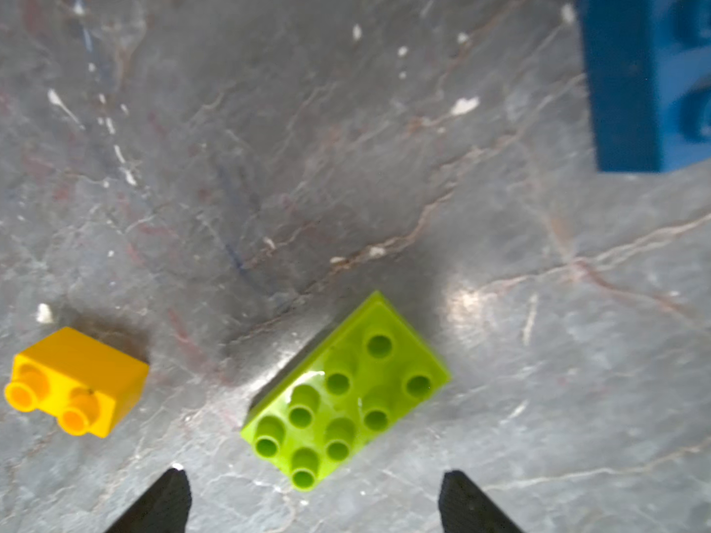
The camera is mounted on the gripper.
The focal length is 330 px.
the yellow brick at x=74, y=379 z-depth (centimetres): 10
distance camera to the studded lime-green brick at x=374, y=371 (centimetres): 10
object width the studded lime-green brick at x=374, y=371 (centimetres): 3
